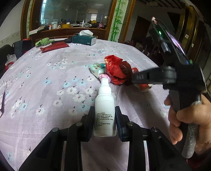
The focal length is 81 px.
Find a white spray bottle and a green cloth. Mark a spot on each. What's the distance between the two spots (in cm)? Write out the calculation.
White spray bottle: at (104, 97), depth ≈ 11.5 cm
Green cloth: at (43, 42), depth ≈ 37.4 cm
Offset in the image plane ≈ 54.9 cm
Depth offset = 37.4 - 11.5 = 25.9 cm
Straight-line distance = √(offset in the image plane² + depth offset²) = √(54.9² + 25.9²) = 60.7 cm
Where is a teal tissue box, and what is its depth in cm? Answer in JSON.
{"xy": [84, 39], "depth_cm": 43.7}
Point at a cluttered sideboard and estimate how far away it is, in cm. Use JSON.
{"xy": [68, 28], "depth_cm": 74.9}
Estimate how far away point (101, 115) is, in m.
0.10
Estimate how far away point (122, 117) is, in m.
0.09
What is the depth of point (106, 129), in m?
0.09
